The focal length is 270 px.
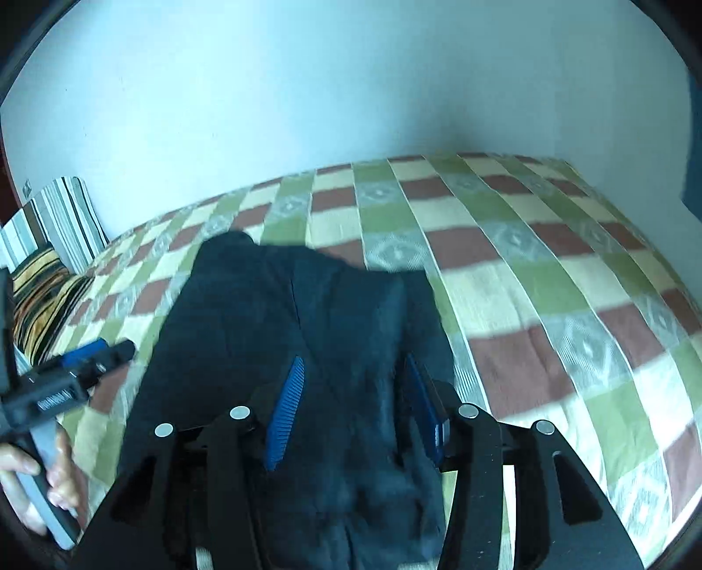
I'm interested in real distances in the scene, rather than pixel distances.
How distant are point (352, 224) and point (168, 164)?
0.725 m

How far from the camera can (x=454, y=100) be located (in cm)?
56.5

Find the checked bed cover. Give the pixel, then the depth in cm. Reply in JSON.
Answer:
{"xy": [549, 272], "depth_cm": 30.6}

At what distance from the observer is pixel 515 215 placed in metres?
0.411

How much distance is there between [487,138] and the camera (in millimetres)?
626

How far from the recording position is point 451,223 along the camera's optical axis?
417 mm

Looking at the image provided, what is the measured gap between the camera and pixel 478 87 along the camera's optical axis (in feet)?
1.731

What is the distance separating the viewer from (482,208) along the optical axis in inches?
17.35

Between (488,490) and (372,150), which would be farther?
(372,150)

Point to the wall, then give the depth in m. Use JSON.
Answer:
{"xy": [351, 88], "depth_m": 0.561}

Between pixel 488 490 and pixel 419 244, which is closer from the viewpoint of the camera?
pixel 488 490

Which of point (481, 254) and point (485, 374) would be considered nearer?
point (485, 374)

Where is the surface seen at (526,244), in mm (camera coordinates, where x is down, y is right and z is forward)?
(-77, 270, 354)

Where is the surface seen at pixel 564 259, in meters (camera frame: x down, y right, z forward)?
(-0.053, 0.324, 0.318)

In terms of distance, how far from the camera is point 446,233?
40.3 cm

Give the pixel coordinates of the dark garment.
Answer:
(290, 316)

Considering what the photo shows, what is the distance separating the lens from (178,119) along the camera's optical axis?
56.7 cm

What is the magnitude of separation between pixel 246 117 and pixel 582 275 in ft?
2.824

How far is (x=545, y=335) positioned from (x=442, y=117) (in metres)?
0.649

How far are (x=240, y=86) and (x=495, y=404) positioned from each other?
0.883m
